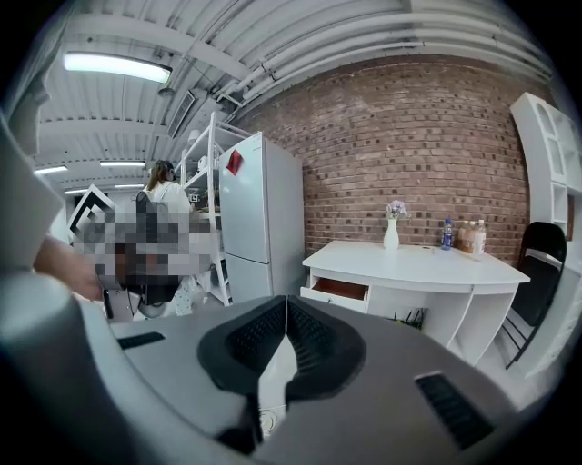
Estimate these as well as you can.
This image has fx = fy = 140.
The distance between the camera and pixel (271, 204) comes out to 87.4 cm.
The real-world distance between pixel (233, 114) and pixel (272, 272) is approximately 224.9 cm.
The distance separating pixel (362, 258) and pixel (317, 107) is roughly 143.6 cm.
Pixel (317, 107) is at a depth of 108.7 cm.
In camera coordinates, pixel (316, 269) has a depth of 71.8 cm.
A straight line from pixel (271, 204) to pixel (263, 356) would be 84.4 cm long.
